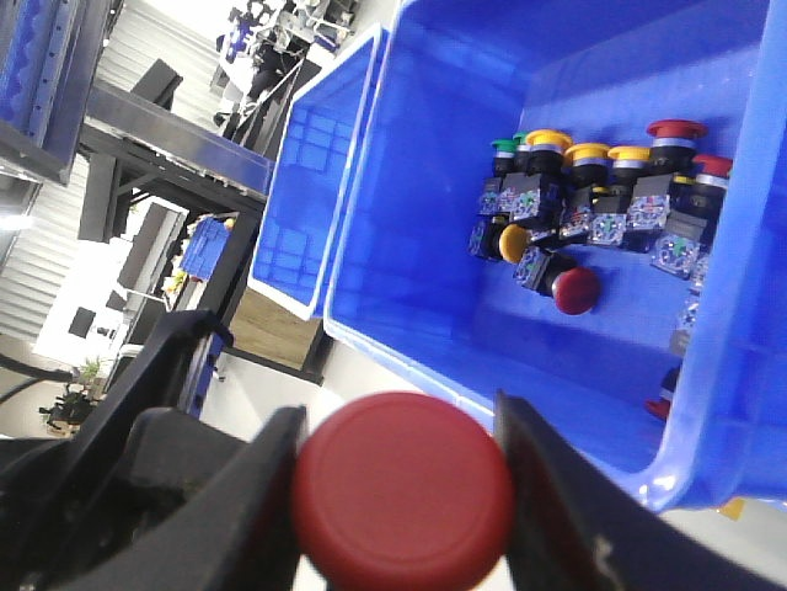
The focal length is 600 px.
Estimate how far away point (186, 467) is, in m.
0.15
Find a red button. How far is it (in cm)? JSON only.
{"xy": [402, 491], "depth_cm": 9.1}
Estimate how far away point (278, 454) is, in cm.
9.2
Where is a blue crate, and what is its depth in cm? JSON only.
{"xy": [328, 113], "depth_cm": 97.0}
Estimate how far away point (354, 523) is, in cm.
8.7
